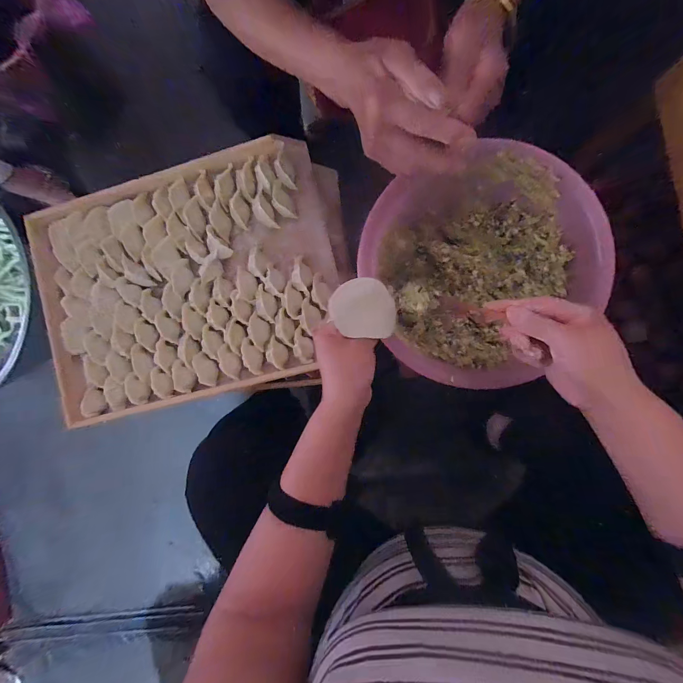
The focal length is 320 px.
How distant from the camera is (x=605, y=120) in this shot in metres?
0.525

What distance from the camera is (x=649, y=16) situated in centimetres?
42.9

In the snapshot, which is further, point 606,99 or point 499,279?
point 606,99

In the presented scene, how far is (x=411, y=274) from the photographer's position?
482 millimetres

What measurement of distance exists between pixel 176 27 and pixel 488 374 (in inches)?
42.86

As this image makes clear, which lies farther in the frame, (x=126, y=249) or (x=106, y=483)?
(x=106, y=483)

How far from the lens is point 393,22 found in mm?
479

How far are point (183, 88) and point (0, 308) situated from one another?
78.3 centimetres

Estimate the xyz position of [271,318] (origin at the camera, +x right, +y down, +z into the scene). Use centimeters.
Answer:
(-10.0, -3.3, 45.6)

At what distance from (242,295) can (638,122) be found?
0.662 m

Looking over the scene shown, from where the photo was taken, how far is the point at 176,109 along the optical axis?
0.868 metres

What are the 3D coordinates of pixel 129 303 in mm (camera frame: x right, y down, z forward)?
(-306, -55, 462)

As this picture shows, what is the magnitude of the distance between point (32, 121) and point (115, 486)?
1203 mm

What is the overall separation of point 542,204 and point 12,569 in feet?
5.321

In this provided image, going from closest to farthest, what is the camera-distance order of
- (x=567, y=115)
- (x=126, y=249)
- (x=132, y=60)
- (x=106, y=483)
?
(x=126, y=249)
(x=567, y=115)
(x=132, y=60)
(x=106, y=483)

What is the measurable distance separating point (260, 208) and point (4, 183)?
72.3 centimetres

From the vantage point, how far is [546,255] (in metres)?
0.433

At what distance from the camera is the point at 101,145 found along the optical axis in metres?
0.832

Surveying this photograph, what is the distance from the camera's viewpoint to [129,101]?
0.799 m

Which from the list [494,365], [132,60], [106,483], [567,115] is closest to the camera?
[494,365]

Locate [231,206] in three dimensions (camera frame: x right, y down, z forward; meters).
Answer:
(-0.157, -0.192, 0.455)

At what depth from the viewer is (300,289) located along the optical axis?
45.1 centimetres

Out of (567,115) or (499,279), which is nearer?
(499,279)
